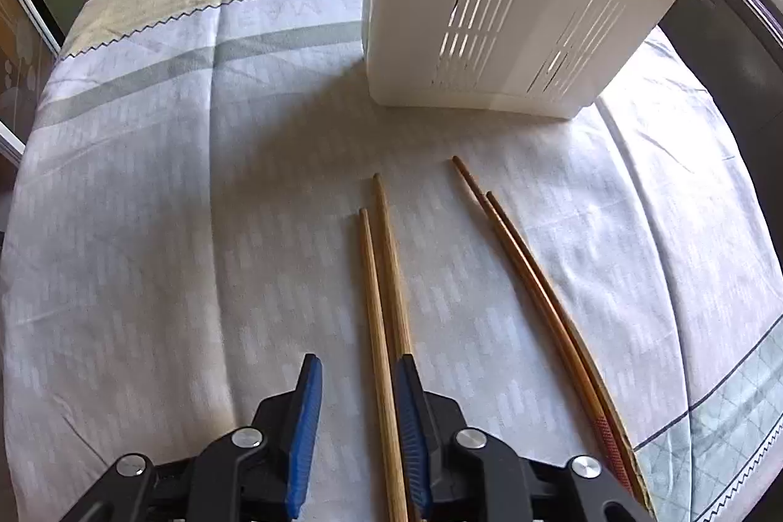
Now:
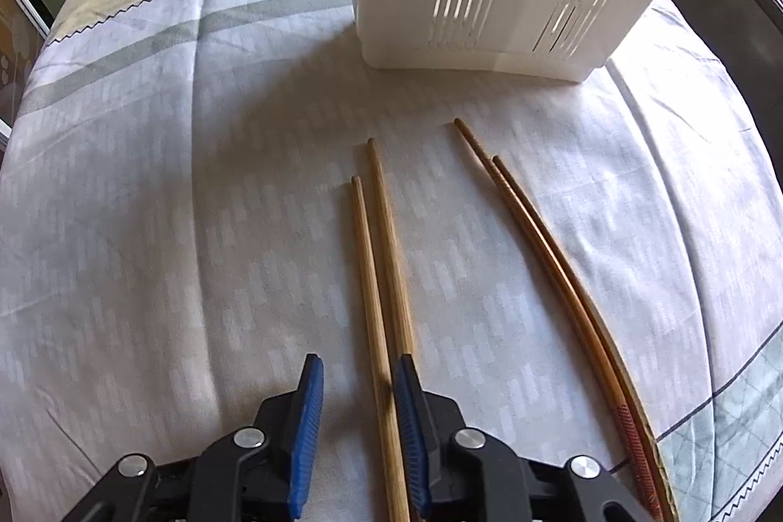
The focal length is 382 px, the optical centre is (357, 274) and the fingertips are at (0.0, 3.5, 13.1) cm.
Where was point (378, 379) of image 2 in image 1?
[381, 392]
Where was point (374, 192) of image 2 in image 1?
[379, 223]
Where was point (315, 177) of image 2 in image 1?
[325, 208]
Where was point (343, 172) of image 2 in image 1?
[351, 204]
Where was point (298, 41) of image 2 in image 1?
[309, 75]
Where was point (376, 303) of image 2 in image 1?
[379, 322]
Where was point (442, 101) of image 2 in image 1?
[442, 138]
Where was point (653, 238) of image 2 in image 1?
[632, 265]
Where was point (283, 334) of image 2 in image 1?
[295, 350]
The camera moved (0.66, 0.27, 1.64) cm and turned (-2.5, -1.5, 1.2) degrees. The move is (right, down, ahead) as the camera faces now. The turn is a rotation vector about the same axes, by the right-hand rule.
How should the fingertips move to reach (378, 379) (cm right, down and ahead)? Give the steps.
Match in image 1: (381, 392)
Lens distortion: small
Corrected for the turn = (381, 392) rotated by (2.5, 1.5, -1.2) degrees = (393, 374)
Disparity in x = 393 - 378 = 15 px
Pixels from centre = 393 - 357 = 36 px
Depth = (focal length × move right - pixels from centre × move ahead) / disparity = (382 × 0.66 - 36 × 1.64) / 15 = (252.12 - 59.04) / 15 = 193.08 / 15 = 12.9 cm
Right of the camera ≈ 0.7 cm
Down from the camera ≈ 3.7 cm
From the fingertips = (right, down, depth) - fingertips = (0.7, 3.7, 12.9) - (0.0, 3.5, 13.1) = (0.7, 0.2, -0.2) cm
Is that point where the fingertips would close? yes
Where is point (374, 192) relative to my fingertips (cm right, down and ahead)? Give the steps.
Match in image 1: (379, 223)
Lens distortion: small
Corrected for the turn = (379, 223) rotated by (2.5, 1.5, -1.2) degrees = (388, 205)
Disparity in x = 388 - 374 = 14 px
Pixels from centre = 388 - 357 = 31 px
Depth = (focal length × move right - pixels from centre × move ahead) / disparity = (382 × 0.66 - 31 × 1.64) / 14 = (252.12 - 50.84) / 14 = 201.28 / 14 = 14.4 cm
Right of the camera = (x - centre x) × depth / focal length = (374 - 357) × 14.4 / 382 = 0.6 cm
Down from the camera = (y - centre y) × depth / focal length = (192 - 274) × 14.4 / 382 = -3.1 cm
From the fingertips = (right, down, depth) - fingertips = (0.6, -3.1, 14.4) - (0.0, 3.5, 13.1) = (0.6, -6.6, 1.3) cm
Is that point where the fingertips would close? no
